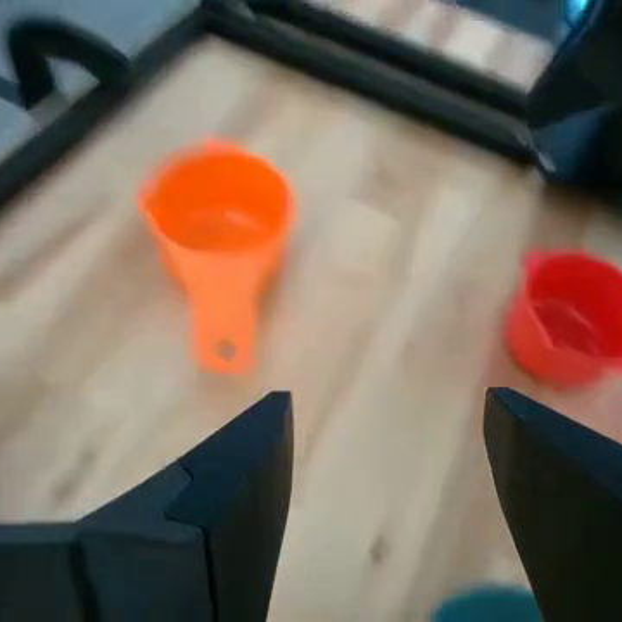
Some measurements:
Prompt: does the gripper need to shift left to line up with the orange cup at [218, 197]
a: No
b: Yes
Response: b: Yes

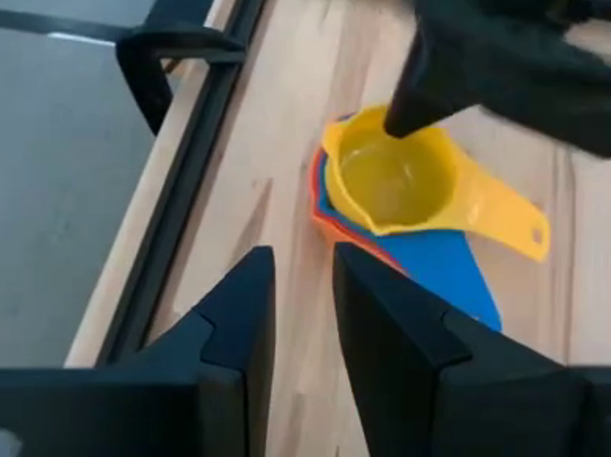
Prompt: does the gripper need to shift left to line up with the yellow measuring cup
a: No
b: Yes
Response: a: No

